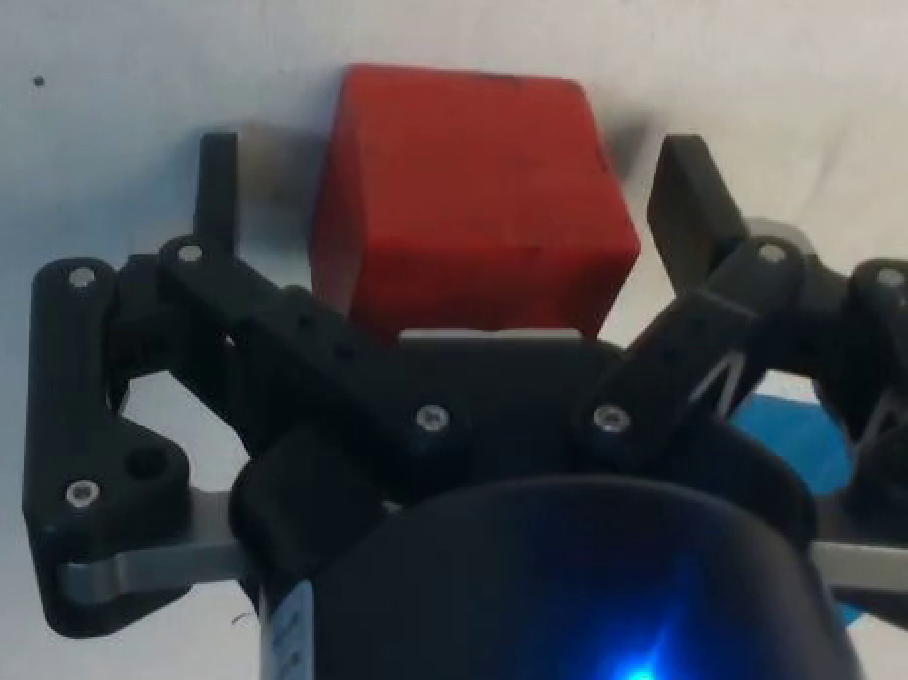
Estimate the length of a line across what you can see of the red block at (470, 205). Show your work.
Real size ~ 6.3 cm
Endpoints: (320, 196), (628, 215)
Size in the image = sqrt((628 - 320)**2 + (215 - 196)**2) = 309 px
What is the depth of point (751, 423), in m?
0.32
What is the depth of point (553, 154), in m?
0.22
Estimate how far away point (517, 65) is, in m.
0.24
